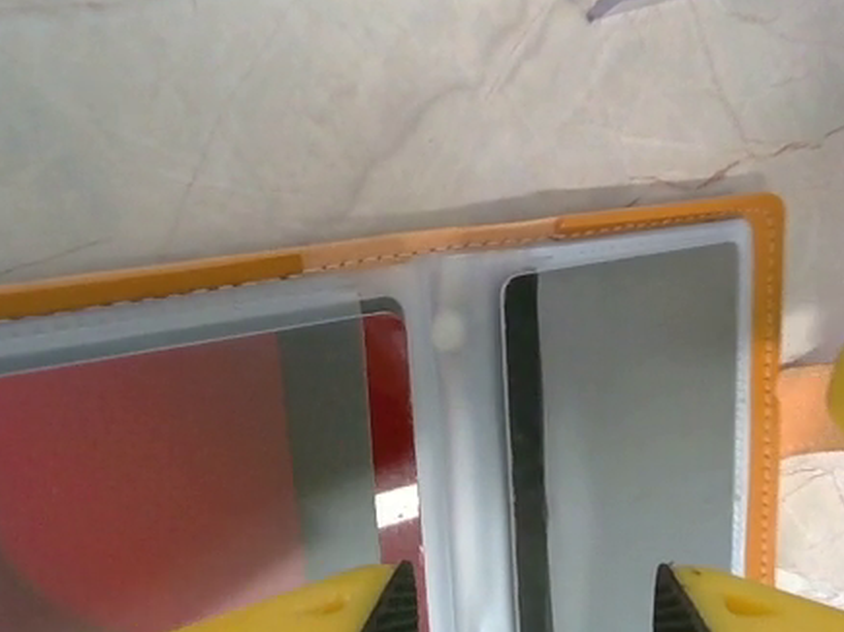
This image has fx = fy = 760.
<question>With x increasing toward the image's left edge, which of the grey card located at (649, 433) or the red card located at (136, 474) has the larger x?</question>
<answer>The red card.</answer>
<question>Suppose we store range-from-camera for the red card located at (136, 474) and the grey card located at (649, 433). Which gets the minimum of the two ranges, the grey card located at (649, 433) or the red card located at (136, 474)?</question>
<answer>The red card.</answer>
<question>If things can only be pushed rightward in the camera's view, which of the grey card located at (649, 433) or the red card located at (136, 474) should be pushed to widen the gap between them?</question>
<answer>The grey card.</answer>
